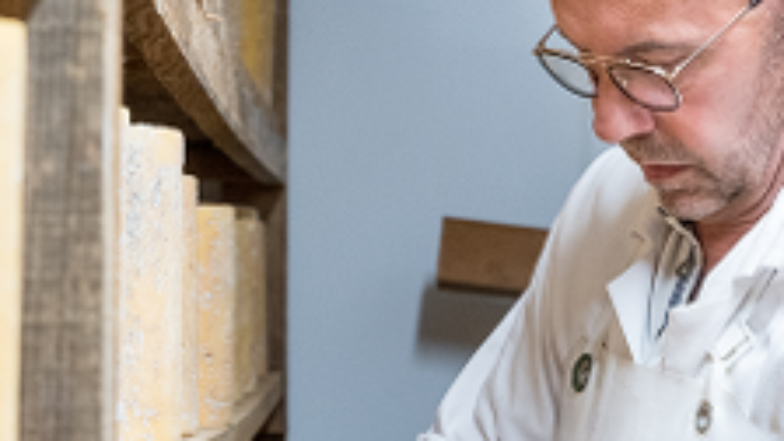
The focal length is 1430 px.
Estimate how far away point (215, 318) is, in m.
1.666
